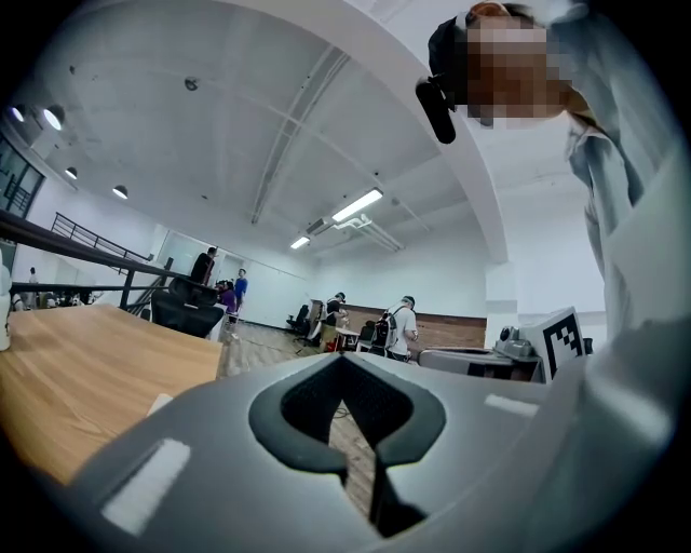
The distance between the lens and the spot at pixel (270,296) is 510 centimeters.
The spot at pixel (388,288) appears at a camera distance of 359 centimeters.
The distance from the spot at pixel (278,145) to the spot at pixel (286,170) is 53 centimeters.
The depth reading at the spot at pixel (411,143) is 182 centimeters.
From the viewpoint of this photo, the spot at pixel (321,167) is 265 centimeters away.
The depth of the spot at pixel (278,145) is 224 centimeters.
